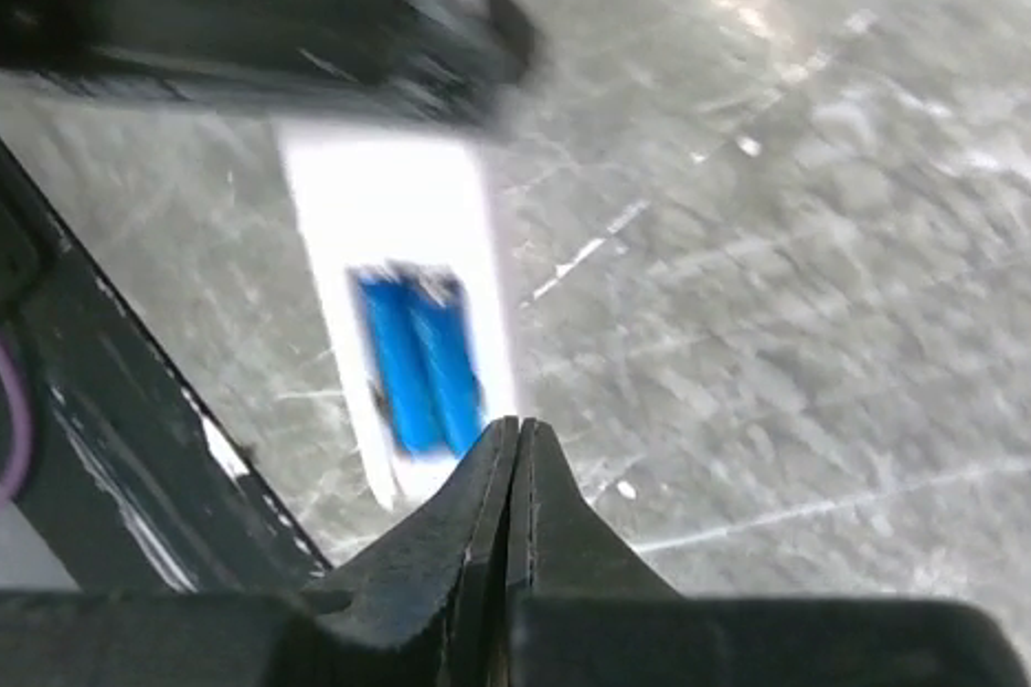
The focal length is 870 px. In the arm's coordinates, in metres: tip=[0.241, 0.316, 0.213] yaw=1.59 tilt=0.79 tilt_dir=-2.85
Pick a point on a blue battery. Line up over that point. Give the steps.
Blue battery: at (389, 301)
Where the gripper would land: (675, 317)
Error right in the picture ≈ -0.031 m
Error up in the picture ≈ 0.022 m
Picture right, in the arm's axes = (cos(yaw), sin(yaw)) = (cos(1.59), sin(1.59)) = (-0.019, 1.000)
Picture up, in the arm's axes = (-sin(yaw), cos(yaw)) = (-1.000, -0.019)
Move = error right × picture right + error up × picture up = -0.031 × (-0.019, 1.000) + 0.022 × (-1.000, -0.019) = (-0.021, -0.031) m
New position = tip + move = (0.241, 0.316) + (-0.021, -0.031) = (0.220, 0.285) m
Length of the move = √((-0.021)² + (-0.031)²) = 0.037 m
Already lined up (within 0.02 m)? 0.037 ≥ 0.02, so no
